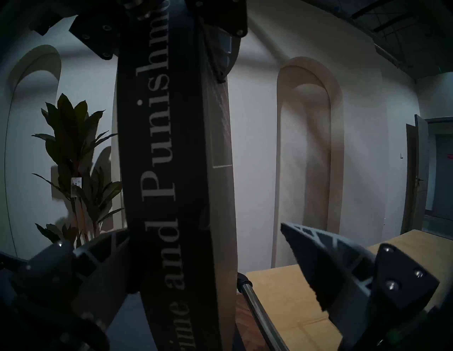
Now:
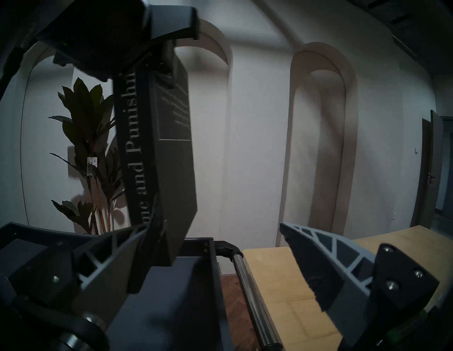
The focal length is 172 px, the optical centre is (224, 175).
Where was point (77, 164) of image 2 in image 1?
[61, 185]
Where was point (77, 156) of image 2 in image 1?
[60, 176]
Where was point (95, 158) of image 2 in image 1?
[79, 179]
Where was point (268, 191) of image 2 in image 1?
[260, 205]
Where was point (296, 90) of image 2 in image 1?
[282, 105]
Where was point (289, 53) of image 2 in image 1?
[275, 69]
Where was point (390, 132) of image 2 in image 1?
[376, 140]
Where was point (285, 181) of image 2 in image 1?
[276, 194]
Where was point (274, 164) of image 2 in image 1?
[265, 178]
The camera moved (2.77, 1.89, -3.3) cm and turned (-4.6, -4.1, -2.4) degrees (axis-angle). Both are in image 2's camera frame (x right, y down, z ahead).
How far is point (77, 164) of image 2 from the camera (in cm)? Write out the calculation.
In image 1: (61, 185)
Lens distortion: too large to triangulate
Estimated depth ~ 110.7 cm
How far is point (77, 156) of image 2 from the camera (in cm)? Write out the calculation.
In image 1: (60, 176)
Lens distortion: too large to triangulate
Estimated depth ~ 101.3 cm
